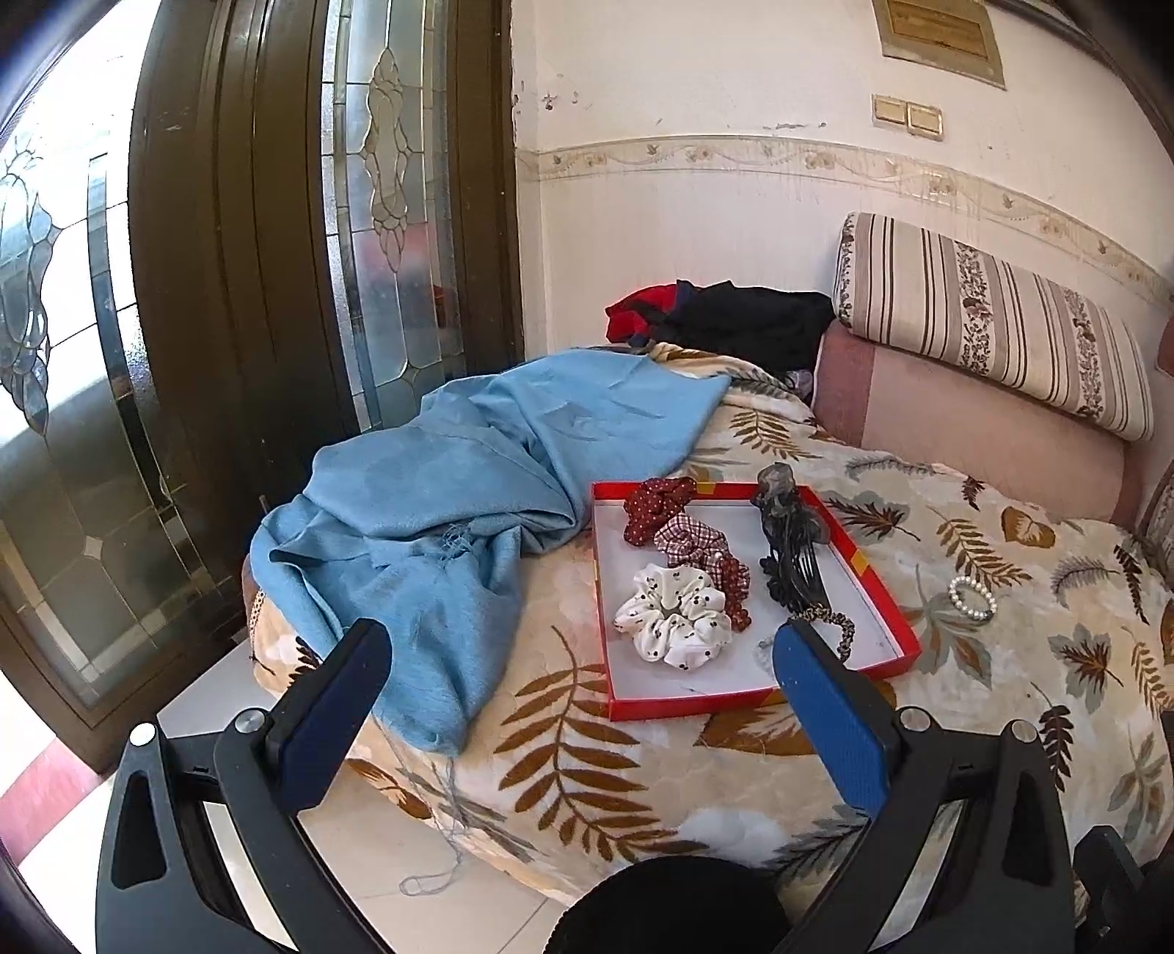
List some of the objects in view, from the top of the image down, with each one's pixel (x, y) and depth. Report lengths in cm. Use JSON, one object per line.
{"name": "red clothing", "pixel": [626, 317], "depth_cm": 104.3}
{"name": "blue cloth", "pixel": [421, 528], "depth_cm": 39.8}
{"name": "checkered scrunchie", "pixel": [684, 539], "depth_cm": 38.3}
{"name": "dark beaded bracelet", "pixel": [822, 613], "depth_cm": 32.0}
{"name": "white scrunchie", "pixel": [676, 617], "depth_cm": 31.6}
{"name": "red shallow box", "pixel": [884, 645], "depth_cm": 31.6}

